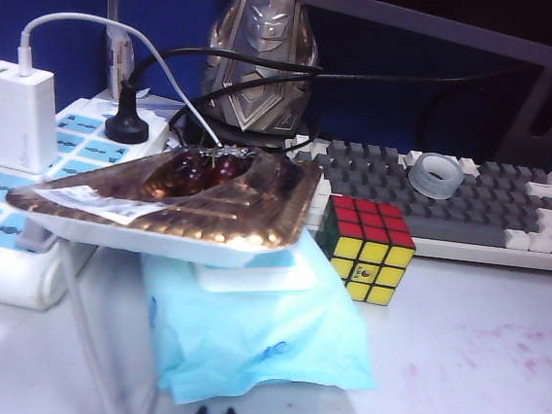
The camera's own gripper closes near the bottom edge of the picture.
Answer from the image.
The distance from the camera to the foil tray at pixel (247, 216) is 22 centimetres.
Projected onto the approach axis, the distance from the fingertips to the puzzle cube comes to 20 centimetres.
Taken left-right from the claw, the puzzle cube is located 8 centimetres to the right.
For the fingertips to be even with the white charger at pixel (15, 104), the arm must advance 24 centimetres.
